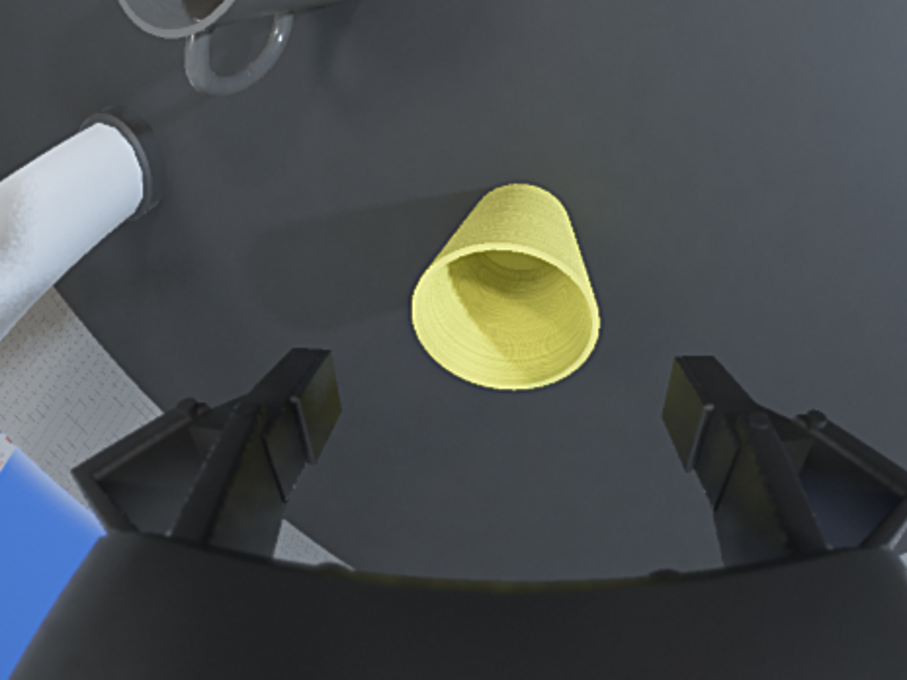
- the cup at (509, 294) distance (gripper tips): 6 inches.
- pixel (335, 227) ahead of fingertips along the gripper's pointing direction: 7 inches.
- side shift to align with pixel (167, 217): Left: 10 inches.
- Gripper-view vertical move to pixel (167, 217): Up.
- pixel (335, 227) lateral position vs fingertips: Left: 4 inches.
